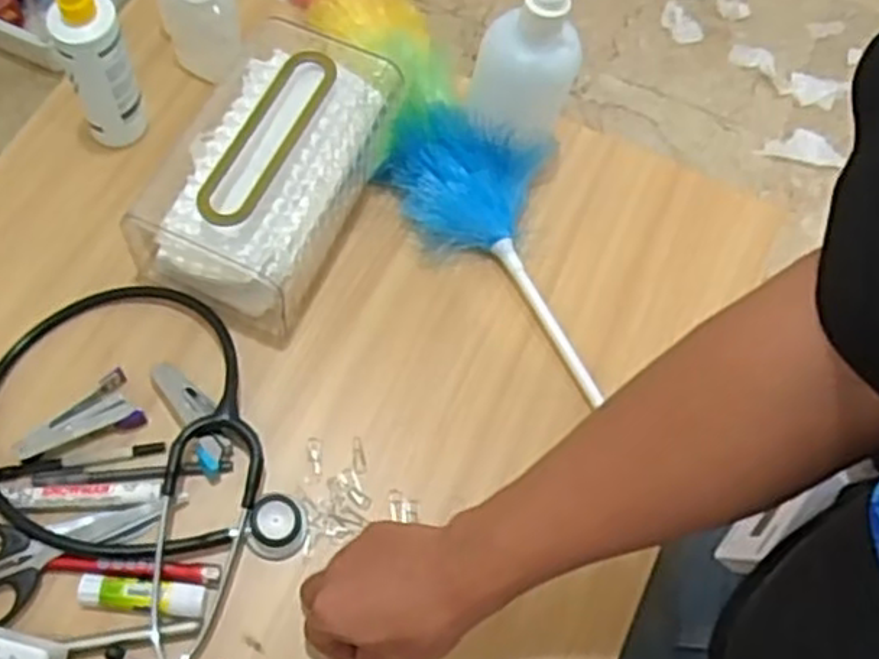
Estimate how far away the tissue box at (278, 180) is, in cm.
68.2
